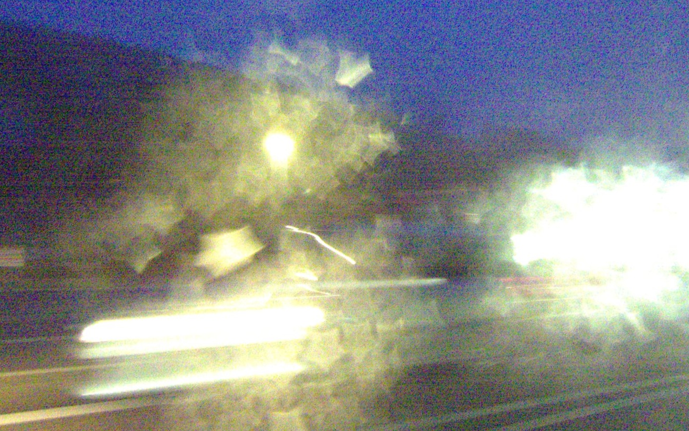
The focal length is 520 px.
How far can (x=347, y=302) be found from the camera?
14.8 ft

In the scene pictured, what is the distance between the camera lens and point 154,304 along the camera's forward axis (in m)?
8.58

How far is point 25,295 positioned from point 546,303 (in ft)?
28.0

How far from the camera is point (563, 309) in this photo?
5301mm

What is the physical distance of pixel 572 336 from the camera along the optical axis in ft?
17.8

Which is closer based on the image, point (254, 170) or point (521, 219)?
point (521, 219)

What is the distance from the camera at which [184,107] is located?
36059 millimetres

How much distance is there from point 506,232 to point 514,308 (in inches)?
29.8

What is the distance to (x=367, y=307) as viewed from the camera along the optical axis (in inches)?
176

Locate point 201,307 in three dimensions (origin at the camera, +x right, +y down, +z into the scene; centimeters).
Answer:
(-228, 142, 841)

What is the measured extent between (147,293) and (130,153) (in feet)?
99.6

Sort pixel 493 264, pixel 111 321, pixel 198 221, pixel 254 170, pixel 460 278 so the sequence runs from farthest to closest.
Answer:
pixel 198 221, pixel 254 170, pixel 111 321, pixel 493 264, pixel 460 278

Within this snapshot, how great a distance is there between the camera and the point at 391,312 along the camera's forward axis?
453cm

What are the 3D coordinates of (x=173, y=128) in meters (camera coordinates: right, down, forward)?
(-11.79, -5.79, 36.69)

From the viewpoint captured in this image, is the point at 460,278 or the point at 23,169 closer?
the point at 460,278

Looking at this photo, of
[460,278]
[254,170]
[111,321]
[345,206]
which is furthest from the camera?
[254,170]

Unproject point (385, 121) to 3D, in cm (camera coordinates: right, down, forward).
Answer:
(344, -746, 4287)

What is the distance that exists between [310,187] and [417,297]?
154 feet

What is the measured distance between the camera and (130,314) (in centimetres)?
777

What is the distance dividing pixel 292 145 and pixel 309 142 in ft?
15.9

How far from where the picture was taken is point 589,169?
1401 inches

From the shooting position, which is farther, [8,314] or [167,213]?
[167,213]

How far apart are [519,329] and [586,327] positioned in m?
0.98
